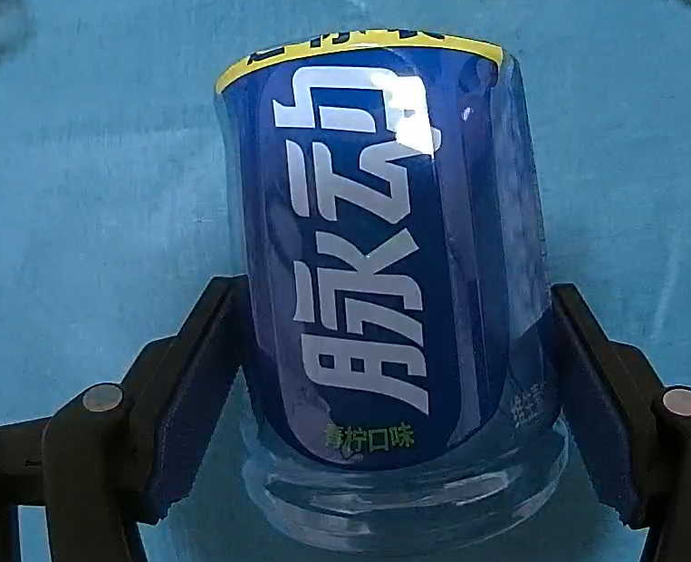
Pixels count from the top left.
Prompt: Determine whether the spot at pixel (296, 72) or the spot at pixel (167, 156) is closer to the camera.
Response: the spot at pixel (296, 72)

Prompt: Determine whether the spot at pixel (297, 13) or the blue cup at (391, 264) is closer to the camera.
Response: the blue cup at (391, 264)

Prompt: What's the distance from my viewpoint to the spot at pixel (273, 222)?
Response: 8.2 cm

Prompt: What is the depth value of the spot at pixel (354, 363)?
Response: 8.1 cm

